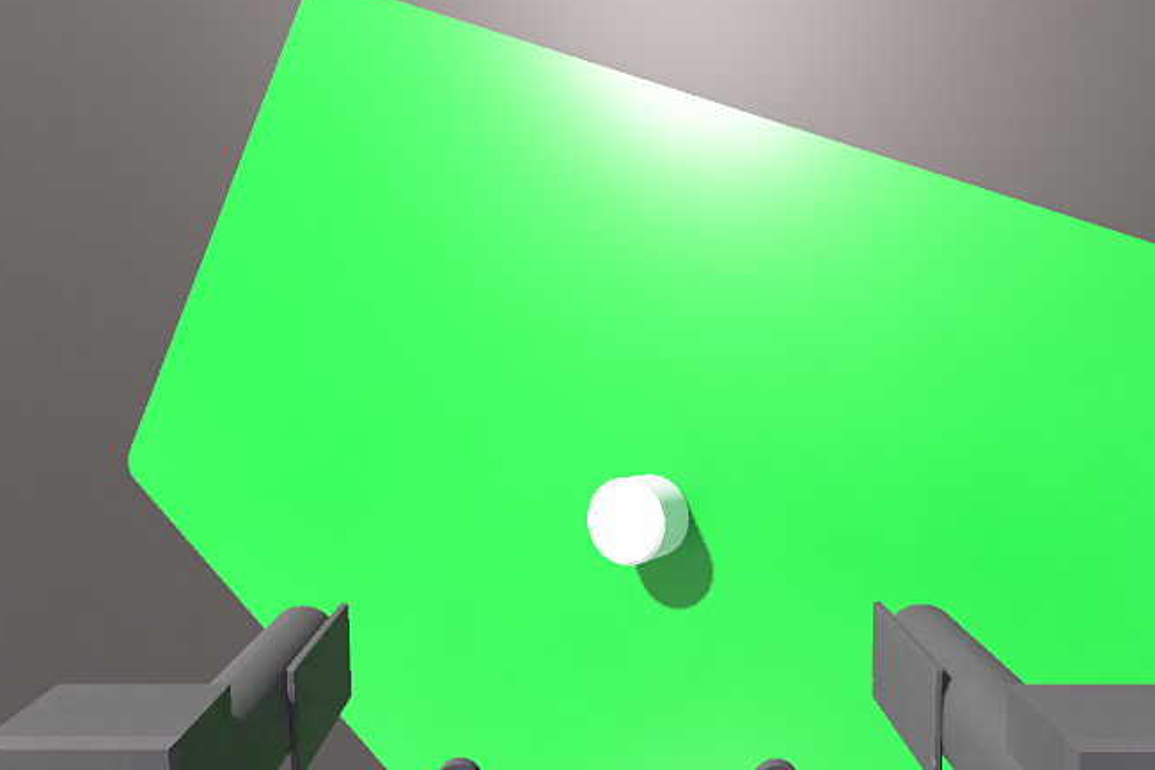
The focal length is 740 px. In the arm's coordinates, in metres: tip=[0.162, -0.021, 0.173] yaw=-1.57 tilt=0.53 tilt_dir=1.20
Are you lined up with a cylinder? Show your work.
Cylinder: pixel (637, 518)
Where the gripper would land: (766, 564)
Offset right in the image ~ -0.032 m
Offset up in the image ~ 0.014 m
Image right, in the arm's axes = (cos(yaw), sin(yaw)) = (cos(-1.57), sin(-1.57)) = (0.001, -1.000)
Image up, in the arm's axes = (-sin(yaw), cos(yaw)) = (1.000, 0.001)
Move = offset right * image right + offset up * image up = -0.032 * (0.001, -1.000) + 0.014 * (1.000, 0.001) = (0.014, 0.032) m
Target = tip + move = (0.162, -0.021) + (0.014, 0.032) = (0.176, 0.011) m
Distance to move = sqrt(0.014**2 + 0.032**2) = 0.035 m
Lined up (within 0.02 m)? 0.035 >= 0.02, so no
